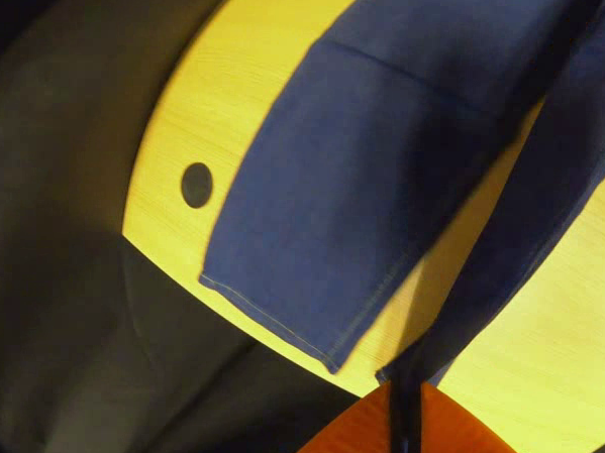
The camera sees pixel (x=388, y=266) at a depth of 256 millimetres.
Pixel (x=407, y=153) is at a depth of 233 millimetres.
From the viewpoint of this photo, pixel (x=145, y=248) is 418 millimetres away.
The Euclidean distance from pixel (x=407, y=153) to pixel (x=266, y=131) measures 135 millimetres.
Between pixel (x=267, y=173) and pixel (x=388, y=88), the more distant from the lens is pixel (x=267, y=173).
